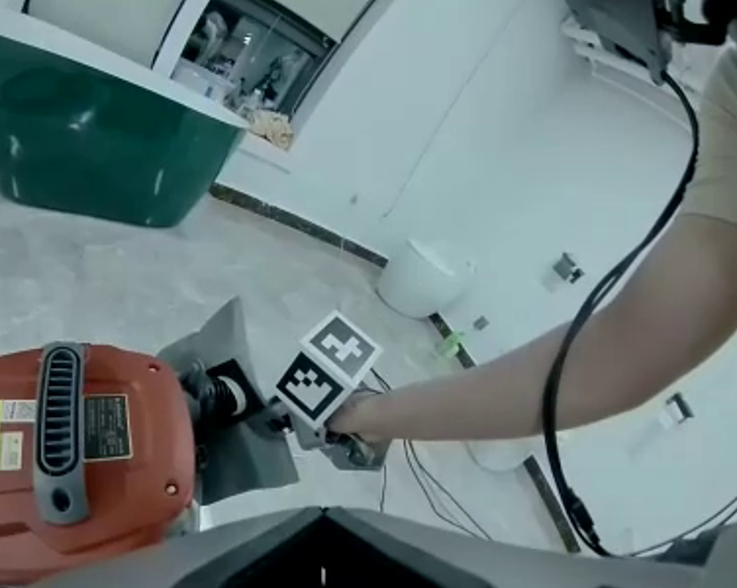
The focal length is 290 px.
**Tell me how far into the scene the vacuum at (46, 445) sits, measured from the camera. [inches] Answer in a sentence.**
The camera is separated from the vacuum at (46, 445) by 4.1 in.

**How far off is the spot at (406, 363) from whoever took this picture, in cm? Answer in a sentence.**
The range from the camera to the spot at (406, 363) is 166.8 cm.

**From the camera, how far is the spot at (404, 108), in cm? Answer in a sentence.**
The camera is separated from the spot at (404, 108) by 189.6 cm.

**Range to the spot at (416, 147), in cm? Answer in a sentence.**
The spot at (416, 147) lies at roughly 212.5 cm from the camera.

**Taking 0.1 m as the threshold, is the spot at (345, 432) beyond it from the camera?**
yes

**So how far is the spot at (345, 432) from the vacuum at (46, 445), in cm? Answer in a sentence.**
The spot at (345, 432) and the vacuum at (46, 445) are 26.0 cm apart.

